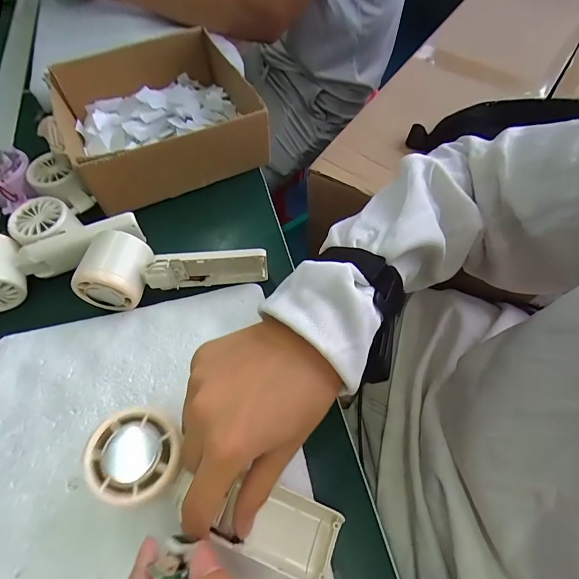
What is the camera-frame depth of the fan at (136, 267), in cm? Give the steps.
Opposite edges: (83, 255), (267, 279)
Physical size parallel to the image plane ≈ 16.8 cm
Size in the image = √((267 - 83)² + (279 - 255)²) = 186 px
Focal length ≈ 360 px
Depth = focal length × physical size / size in the image = 360 × 16.8 / 186 = 32.5 cm
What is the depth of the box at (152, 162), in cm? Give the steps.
Opposite edges: (65, 151), (254, 88)
Physical size parallel to the image plane ≈ 23.8 cm
Size in the image = √((254 - 65)² + (151 - 88)²) = 199 px
Depth = focal length × physical size / size in the image = 360 × 23.8 / 199 = 43.1 cm
